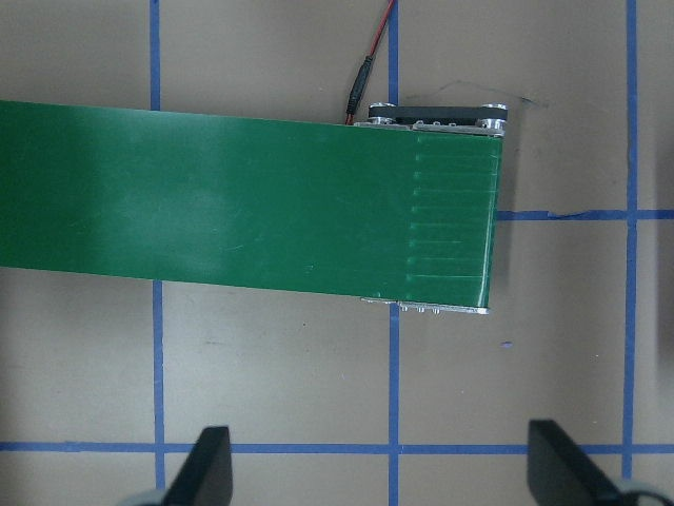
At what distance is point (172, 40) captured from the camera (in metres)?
0.497

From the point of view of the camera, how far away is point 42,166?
1.431 feet

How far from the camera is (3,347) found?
51.2cm

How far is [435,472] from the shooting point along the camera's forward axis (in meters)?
0.507

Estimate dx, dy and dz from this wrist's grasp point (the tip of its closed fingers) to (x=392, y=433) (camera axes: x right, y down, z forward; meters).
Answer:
(0.040, 0.131, 0.347)

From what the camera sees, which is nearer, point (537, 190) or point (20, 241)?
point (20, 241)

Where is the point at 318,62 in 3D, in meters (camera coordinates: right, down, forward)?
(-0.025, -0.190, 0.494)

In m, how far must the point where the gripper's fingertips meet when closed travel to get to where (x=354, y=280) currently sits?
0.274

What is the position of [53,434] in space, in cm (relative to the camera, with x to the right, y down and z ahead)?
(-30.9, 19.7, 51.5)

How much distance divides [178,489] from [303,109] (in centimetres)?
43.3

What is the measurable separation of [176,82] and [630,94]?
461 mm

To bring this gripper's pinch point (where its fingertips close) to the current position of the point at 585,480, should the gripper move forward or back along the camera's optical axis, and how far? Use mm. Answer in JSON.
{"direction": "back", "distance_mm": 48}

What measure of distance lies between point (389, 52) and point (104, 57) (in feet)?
0.957

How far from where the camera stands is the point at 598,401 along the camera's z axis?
0.501 meters

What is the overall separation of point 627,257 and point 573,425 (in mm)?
181

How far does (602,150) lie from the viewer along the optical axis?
0.492 meters

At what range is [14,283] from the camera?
509 mm

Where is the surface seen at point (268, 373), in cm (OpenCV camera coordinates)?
(-7.9, 12.9, 50.7)

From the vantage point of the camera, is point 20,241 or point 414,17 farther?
point 414,17

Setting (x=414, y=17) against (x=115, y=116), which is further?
(x=414, y=17)

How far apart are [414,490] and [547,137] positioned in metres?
0.389

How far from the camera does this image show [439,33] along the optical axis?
19.32 inches

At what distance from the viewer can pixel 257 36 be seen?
49.5 cm

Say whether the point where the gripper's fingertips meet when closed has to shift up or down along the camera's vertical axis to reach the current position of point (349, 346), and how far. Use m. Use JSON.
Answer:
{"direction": "down", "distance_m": 0.040}

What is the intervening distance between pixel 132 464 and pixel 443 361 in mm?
347
